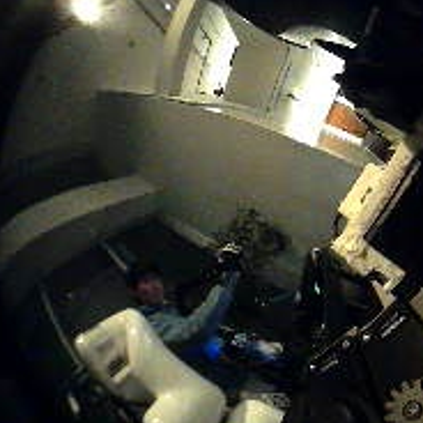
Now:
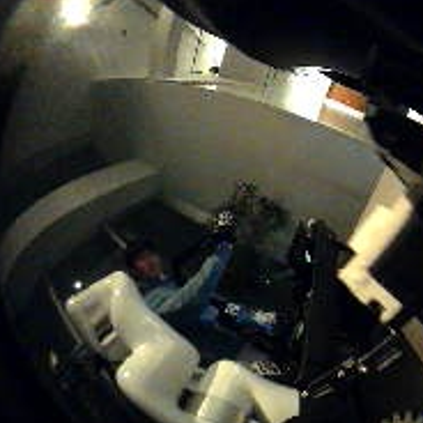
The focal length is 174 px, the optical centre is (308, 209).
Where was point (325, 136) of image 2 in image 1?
[324, 162]
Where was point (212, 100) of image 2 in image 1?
[214, 120]
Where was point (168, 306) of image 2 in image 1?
[175, 336]
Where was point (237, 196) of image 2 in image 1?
[238, 220]
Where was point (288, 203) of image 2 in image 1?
[288, 229]
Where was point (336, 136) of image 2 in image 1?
[336, 162]
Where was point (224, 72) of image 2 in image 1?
[227, 95]
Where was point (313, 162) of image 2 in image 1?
[315, 187]
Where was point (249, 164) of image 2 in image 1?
[250, 188]
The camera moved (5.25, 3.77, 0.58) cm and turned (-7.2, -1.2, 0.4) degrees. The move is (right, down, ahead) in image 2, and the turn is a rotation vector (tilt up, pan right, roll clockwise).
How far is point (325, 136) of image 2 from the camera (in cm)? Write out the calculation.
Same point in image 1: (324, 162)
Lens distortion: small
Without the rotation = (324, 162) rotated by (7.2, 1.2, -0.4) degrees = (328, 137)
Disparity in x = 328 - 325 = 3 px, too small to triangulate
Depth: about 160.6 cm
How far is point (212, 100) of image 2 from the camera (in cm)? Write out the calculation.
Same point in image 1: (214, 120)
Lens distortion: too large to triangulate
Depth: about 161.4 cm
